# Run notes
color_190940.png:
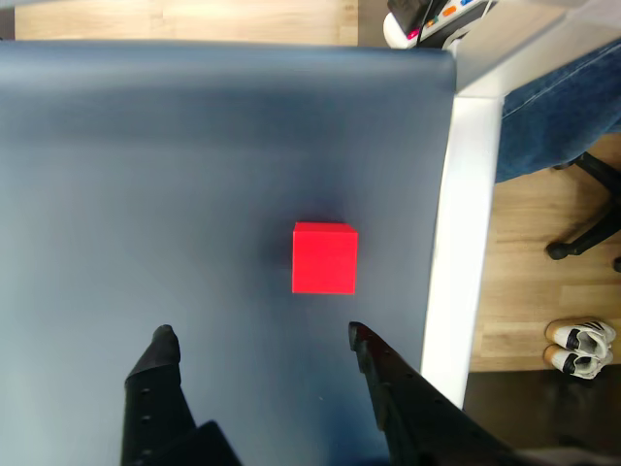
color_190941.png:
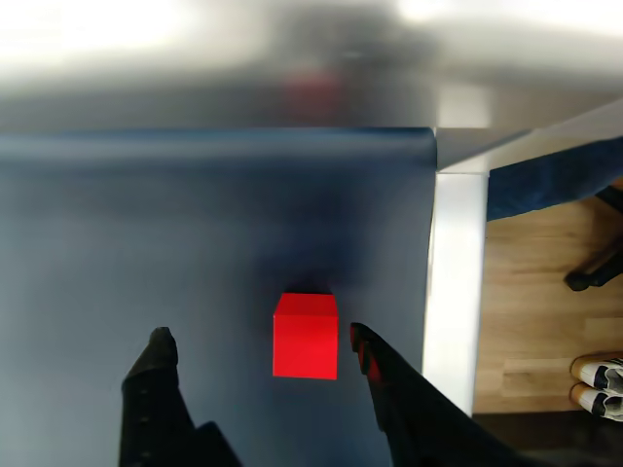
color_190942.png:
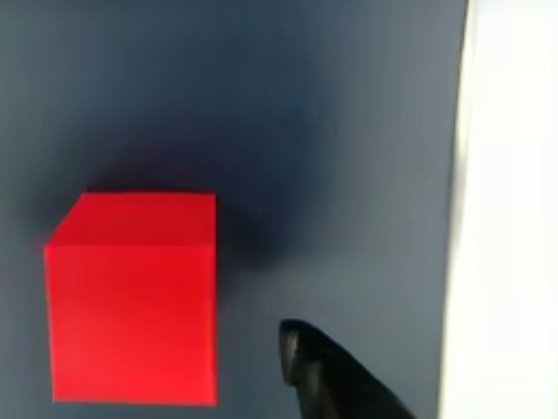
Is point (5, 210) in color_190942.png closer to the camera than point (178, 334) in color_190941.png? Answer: yes
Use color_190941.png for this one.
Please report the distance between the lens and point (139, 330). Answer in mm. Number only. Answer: 182
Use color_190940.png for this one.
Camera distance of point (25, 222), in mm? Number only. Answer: 189
